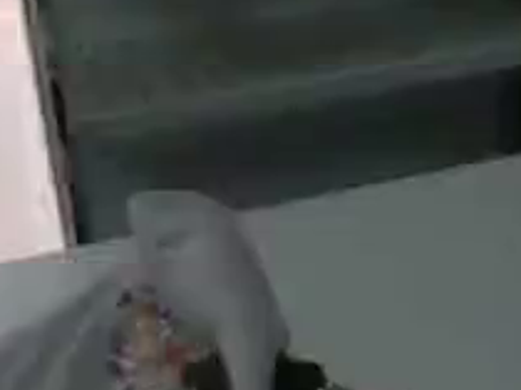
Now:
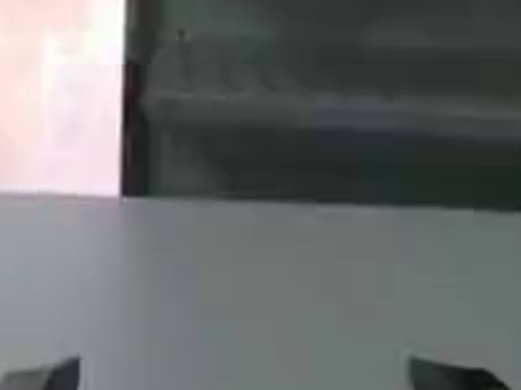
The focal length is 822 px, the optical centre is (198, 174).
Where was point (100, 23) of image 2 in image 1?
out of view
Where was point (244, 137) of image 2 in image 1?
[162, 135]
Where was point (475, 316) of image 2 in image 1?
[482, 276]
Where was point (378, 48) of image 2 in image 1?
[269, 22]
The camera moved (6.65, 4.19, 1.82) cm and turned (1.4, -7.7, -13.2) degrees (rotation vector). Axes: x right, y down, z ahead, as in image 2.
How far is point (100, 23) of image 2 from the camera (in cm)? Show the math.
Same point in image 1: out of view, so can't triangulate
Depth by eye ≈ 166.3 cm
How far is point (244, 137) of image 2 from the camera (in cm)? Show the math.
Same point in image 1: (162, 135)
Lens distortion: small
Without the rotation = (162, 135) rotated by (-1.4, 7.7, 13.2) degrees = (279, 160)
Shift in x = 279 - 244 = 35 px
Pixels from centre = 279 - 198 = 81 px
Depth = (focal length × move right - pixels from centre × move ahead) / shift = (822 × 6.65 - 81 × 1.82) / 35 = (5466.3 - 147.42) / 35 = 5318.88 / 35 = 152.0 cm
